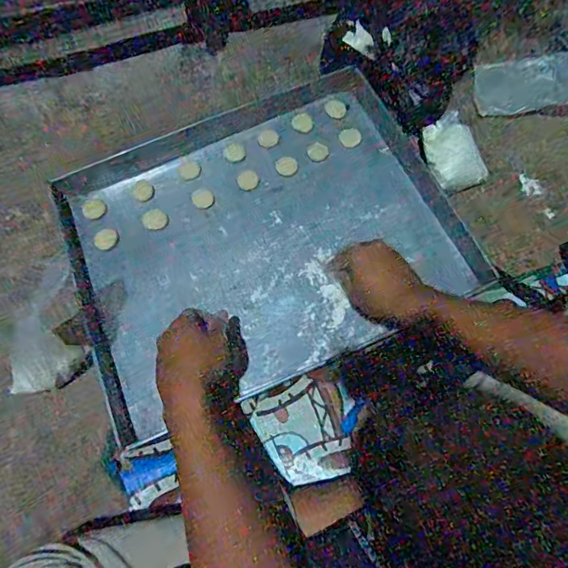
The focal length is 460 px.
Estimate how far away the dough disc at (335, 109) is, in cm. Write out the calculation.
Edge pixels: (324, 109), (347, 109)
True span ≈ 3.6 cm
Span in pixels = 347 − 324 = 23 px
Distance from the camera = focal length × true span ÷ span in pixels = 460 × 3.6 ÷ 23 = 72.0 cm
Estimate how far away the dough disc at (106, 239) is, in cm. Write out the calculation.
Edge pixels: (93, 239), (118, 239)
True span ≈ 3.7 cm
Span in pixels = 118 − 93 = 25 px
Distance from the camera = focal length × true span ÷ span in pixels = 460 × 3.7 ÷ 25 = 68.1 cm
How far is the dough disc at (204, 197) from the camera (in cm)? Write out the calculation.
Edge pixels: (191, 198), (214, 198)
True span ≈ 3.7 cm
Span in pixels = 214 − 191 = 23 px
Distance from the camera = focal length × true span ÷ span in pixels = 460 × 3.7 ÷ 23 = 74.0 cm
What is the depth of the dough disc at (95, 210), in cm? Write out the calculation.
Edge pixels: (81, 209), (106, 209)
True span ≈ 3.9 cm
Span in pixels = 106 − 81 = 25 px
Distance from the camera = focal length × true span ÷ span in pixels = 460 × 3.9 ÷ 25 = 71.8 cm
